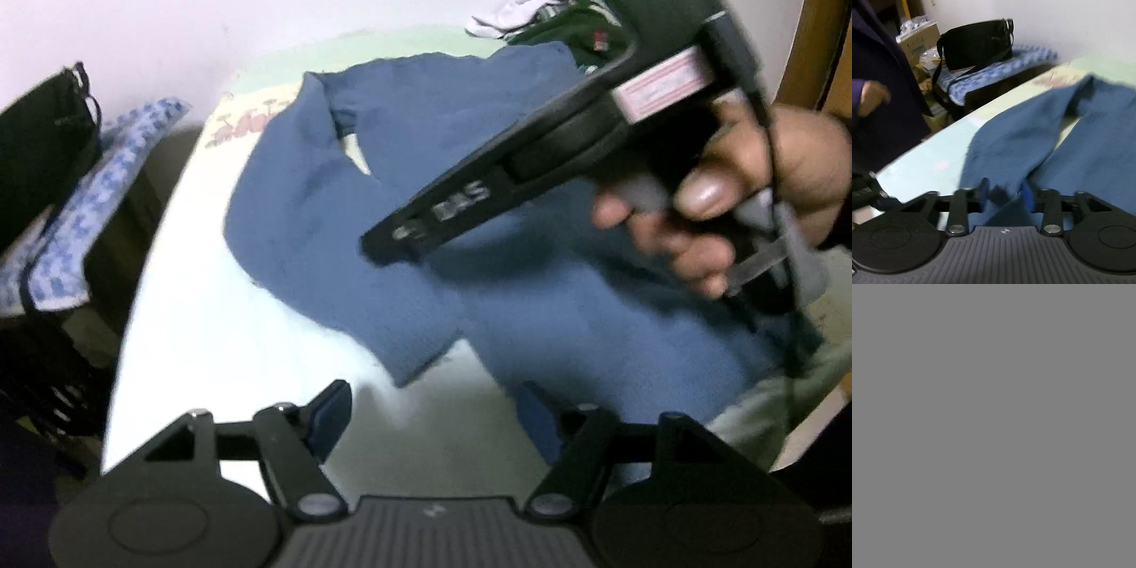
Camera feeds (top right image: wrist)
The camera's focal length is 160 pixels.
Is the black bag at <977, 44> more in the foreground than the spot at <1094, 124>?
no
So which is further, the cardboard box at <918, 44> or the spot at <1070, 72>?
the cardboard box at <918, 44>
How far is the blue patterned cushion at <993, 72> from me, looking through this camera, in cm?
46.4cm
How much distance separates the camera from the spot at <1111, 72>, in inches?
13.4in
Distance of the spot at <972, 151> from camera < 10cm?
no
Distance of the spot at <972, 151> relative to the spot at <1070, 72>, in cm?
34.1cm
